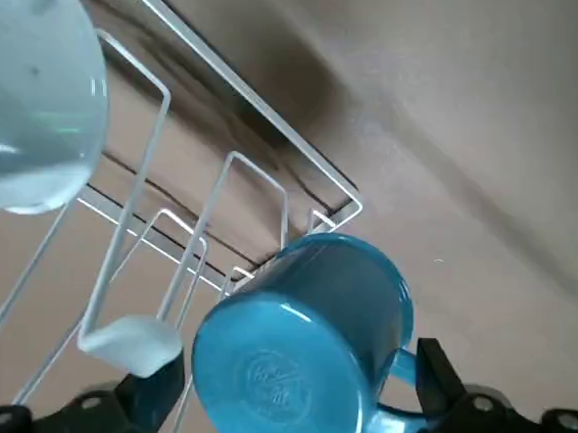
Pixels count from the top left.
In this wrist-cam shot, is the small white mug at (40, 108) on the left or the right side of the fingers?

Left.

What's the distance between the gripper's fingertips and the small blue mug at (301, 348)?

0.034 meters.

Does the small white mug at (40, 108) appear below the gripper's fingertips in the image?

No.

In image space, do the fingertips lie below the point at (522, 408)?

No.

